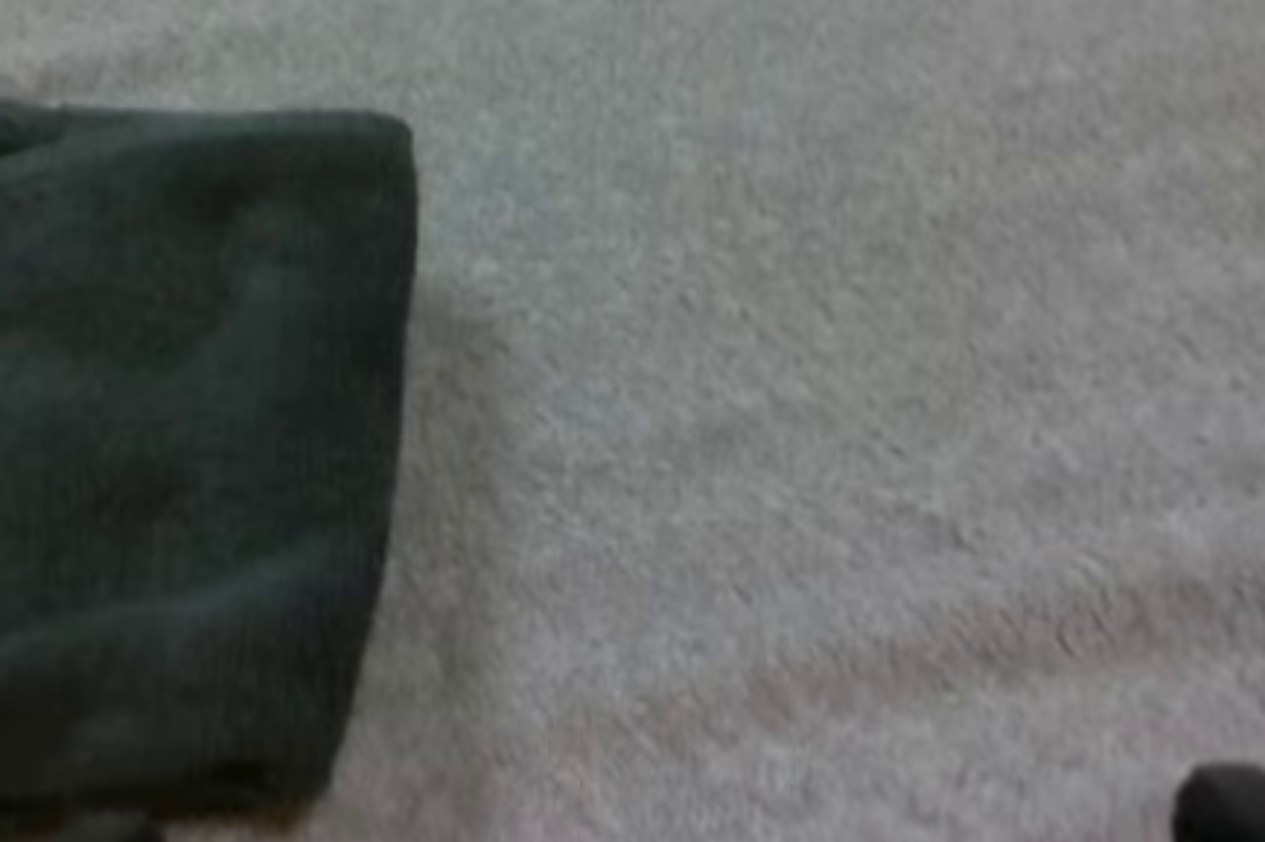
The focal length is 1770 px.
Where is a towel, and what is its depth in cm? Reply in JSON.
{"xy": [4, 464], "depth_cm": 33.8}
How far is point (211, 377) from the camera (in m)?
0.35
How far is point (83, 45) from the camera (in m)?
0.44
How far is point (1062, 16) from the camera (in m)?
0.45
